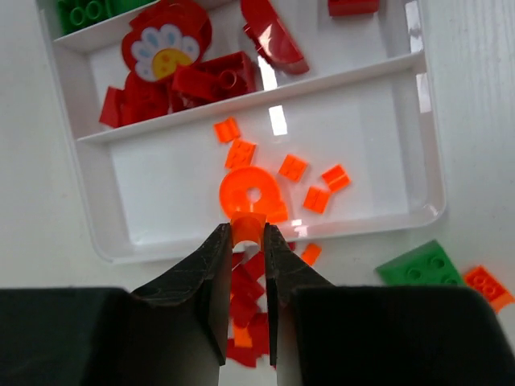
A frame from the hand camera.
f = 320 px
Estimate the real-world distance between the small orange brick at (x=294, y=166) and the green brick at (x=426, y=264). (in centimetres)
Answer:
About 11.3 centimetres.
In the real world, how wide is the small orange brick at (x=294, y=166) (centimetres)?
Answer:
About 1.7 centimetres.
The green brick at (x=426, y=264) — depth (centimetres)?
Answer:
About 21.0 centimetres.
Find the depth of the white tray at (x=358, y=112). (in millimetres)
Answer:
About 225 millimetres.
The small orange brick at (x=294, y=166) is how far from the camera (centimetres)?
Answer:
About 23.5 centimetres.
